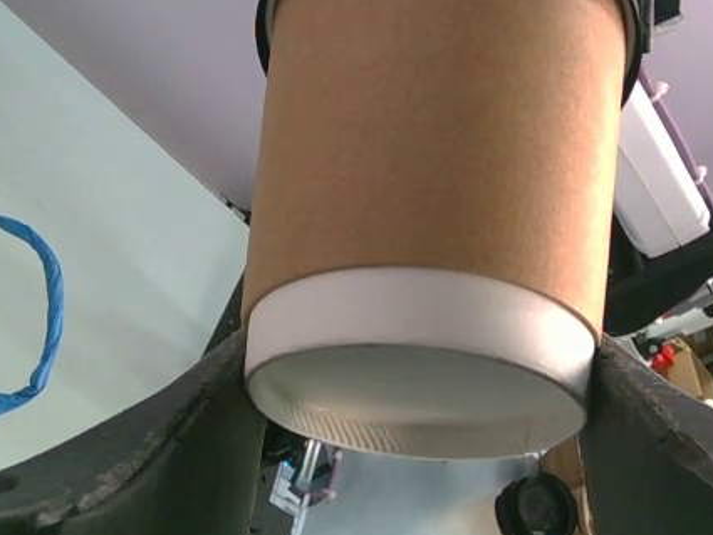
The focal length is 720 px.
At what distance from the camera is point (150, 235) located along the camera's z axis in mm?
743

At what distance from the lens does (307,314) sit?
0.11 m

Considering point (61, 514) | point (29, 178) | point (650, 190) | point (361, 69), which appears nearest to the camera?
point (61, 514)

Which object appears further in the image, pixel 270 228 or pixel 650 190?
pixel 650 190

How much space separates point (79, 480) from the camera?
0.08m

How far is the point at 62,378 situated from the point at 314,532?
278 millimetres

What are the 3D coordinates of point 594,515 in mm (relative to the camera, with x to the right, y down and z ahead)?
(42, 44, 124)

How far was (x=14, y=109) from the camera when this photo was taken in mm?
697

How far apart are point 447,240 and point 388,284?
11 millimetres

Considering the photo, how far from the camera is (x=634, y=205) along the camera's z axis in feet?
1.51

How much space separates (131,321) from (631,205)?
1.465ft

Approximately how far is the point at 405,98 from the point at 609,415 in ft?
0.20

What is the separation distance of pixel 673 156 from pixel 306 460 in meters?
0.46

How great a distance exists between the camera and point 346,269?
11.1 centimetres

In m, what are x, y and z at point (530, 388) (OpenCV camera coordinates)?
(0.028, 0.020, 0.115)

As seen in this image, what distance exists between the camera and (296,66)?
135 millimetres

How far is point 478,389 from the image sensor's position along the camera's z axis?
0.388 feet

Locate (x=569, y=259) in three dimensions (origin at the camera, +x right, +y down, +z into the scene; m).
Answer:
(0.036, -0.001, 0.117)

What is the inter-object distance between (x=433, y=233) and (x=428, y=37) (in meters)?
0.04

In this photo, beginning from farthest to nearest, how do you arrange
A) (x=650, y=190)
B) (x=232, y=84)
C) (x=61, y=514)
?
1. (x=232, y=84)
2. (x=650, y=190)
3. (x=61, y=514)

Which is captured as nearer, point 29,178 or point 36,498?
point 36,498

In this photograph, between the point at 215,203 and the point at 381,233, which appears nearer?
the point at 381,233

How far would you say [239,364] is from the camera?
124 mm
